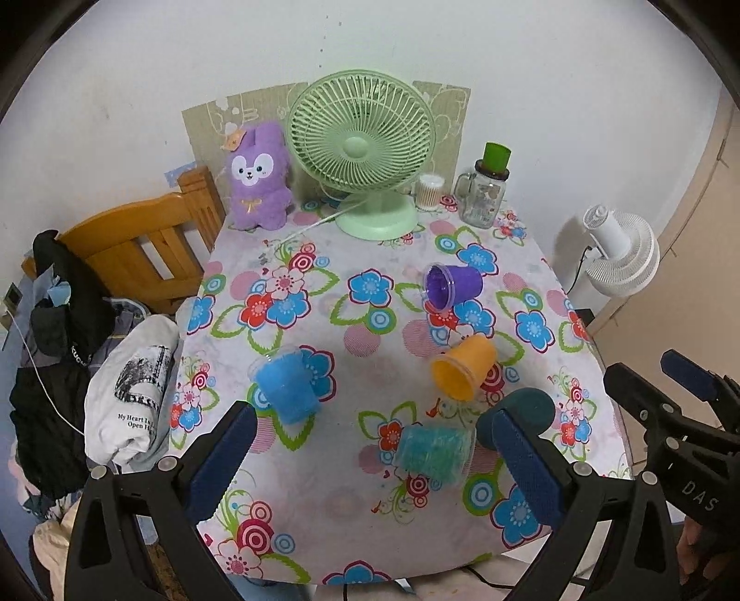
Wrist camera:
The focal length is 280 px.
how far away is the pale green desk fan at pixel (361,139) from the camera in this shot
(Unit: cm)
Roughly 32.4 centimeters
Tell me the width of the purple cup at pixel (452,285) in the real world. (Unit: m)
Roughly 0.067 meters
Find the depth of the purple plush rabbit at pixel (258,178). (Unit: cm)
Roughly 46.7 centimeters
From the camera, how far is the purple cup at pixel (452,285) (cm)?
Roughly 39.0 centimeters
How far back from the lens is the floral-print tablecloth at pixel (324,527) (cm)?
Roughly 27.2 centimeters
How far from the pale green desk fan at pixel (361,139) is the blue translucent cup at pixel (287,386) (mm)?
Roughly 332 millimeters
